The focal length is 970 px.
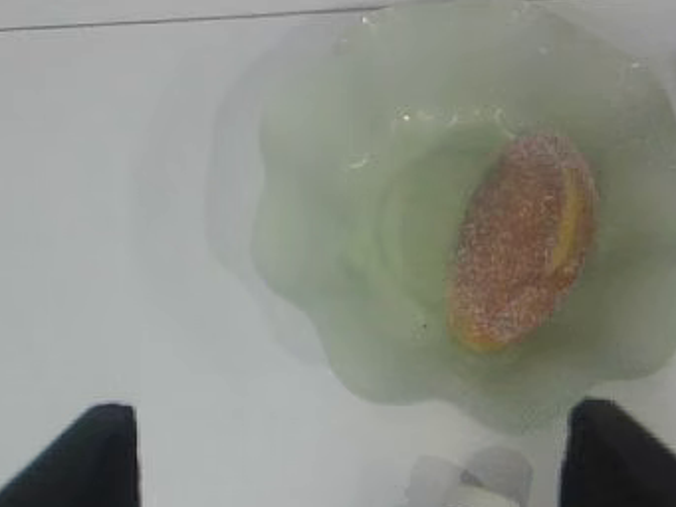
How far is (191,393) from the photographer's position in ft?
1.603

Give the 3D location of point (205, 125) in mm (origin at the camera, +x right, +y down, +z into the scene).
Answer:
(-73, -70, 529)

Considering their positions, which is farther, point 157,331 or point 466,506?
point 157,331

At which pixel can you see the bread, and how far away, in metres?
(520, 242), 0.448 metres

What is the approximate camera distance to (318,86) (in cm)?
48.4

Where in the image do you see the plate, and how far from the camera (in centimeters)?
(314, 218), 48.6 centimeters

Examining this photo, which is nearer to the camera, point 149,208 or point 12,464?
point 12,464

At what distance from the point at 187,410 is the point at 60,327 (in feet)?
0.256

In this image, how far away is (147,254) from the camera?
50.8cm

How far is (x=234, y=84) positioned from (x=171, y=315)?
0.440 ft

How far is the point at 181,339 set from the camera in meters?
0.496

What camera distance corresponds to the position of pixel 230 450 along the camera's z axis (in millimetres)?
481

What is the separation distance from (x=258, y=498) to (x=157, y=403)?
0.068 meters

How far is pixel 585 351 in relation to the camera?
1.508ft

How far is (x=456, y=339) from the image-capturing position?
48.4 cm

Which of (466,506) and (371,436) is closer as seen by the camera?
(466,506)

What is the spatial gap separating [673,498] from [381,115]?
43.0 cm

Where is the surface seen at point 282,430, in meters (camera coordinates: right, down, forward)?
(-0.027, 0.087, 0.484)

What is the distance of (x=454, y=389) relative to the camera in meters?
0.454
